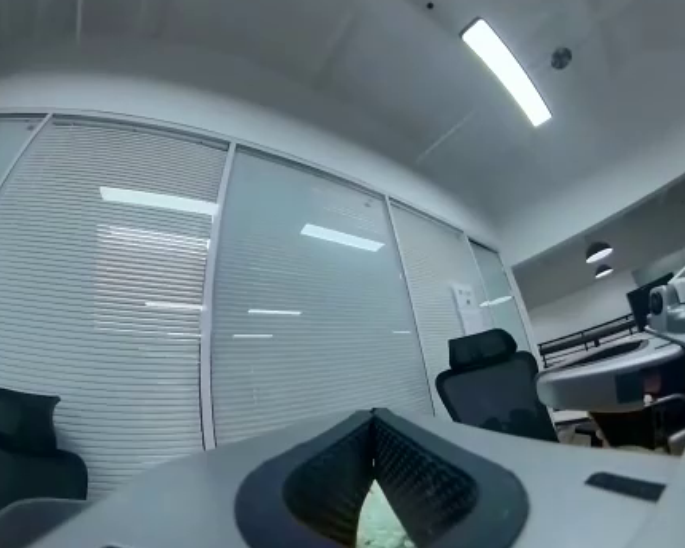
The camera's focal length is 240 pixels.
* **depth to the spot at (472, 107):** 2.17 metres
* **shallower of the spot at (405, 211) and the spot at (271, 405):** The spot at (271, 405)
* **the spot at (505, 368) depth:** 0.92 metres
* **deeper of the spot at (550, 289) and the spot at (152, 201):** The spot at (550, 289)
